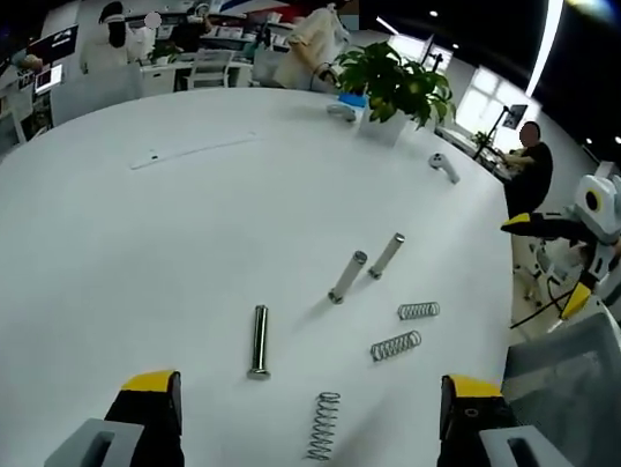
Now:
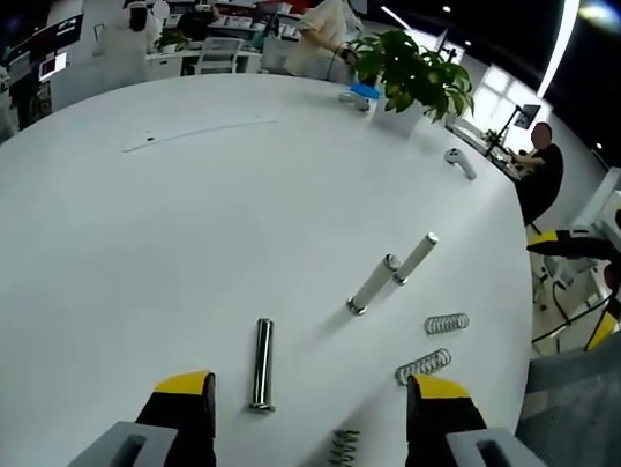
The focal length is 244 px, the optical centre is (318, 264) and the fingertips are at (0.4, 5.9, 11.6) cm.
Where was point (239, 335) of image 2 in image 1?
[236, 323]
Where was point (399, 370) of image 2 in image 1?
[374, 347]
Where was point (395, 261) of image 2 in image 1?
[362, 256]
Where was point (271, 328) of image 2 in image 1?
[267, 313]
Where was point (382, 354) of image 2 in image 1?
[358, 335]
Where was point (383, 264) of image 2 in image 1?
[354, 259]
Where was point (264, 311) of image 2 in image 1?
[260, 301]
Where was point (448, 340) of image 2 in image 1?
[420, 325]
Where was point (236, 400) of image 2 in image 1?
[236, 371]
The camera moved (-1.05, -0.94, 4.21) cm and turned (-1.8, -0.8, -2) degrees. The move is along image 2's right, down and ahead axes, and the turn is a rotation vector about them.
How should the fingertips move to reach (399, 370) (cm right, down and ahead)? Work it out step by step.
In image 1: (374, 347)
Lens distortion: too large to triangulate
Depth by eye ≈ 15.9 cm
Right of the camera ≈ 5.9 cm
Down from the camera ≈ 7.7 cm
From the fingertips = (right, down, depth) - fingertips = (5.9, 7.7, 15.9) - (0.4, 5.9, 11.6) = (5.5, 1.8, 4.3) cm
Between the fingers? no
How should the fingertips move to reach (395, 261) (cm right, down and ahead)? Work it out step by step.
In image 1: (362, 256)
Lens distortion: small
Corrected for the turn = (362, 256) rotated by (1.8, 0.8, 2) degrees = (366, 250)
Disparity in x = 366 - 395 = -29 px
Pixels from centre = 366 - 318 = 48 px
Depth = (focal length × move right - pixels from centre × move ahead) / disparity = (244 × (-1.05) - 48 × 4.21) / (-29) = (-256.2 - 202.08) / (-29) = -458.28 / (-29) = 15.8 cm
Right of the camera = (x - centre x) × depth / focal length = (395 - 318) × 15.8 / 244 = 5.0 cm
Down from the camera = (y - centre y) × depth / focal length = (261 - 264) × 15.8 / 244 = -0.2 cm
From the fingertips = (right, down, depth) - fingertips = (5.0, -0.2, 15.8) - (0.4, 5.9, 11.6) = (4.6, -6.1, 4.2) cm
Between the fingers? no
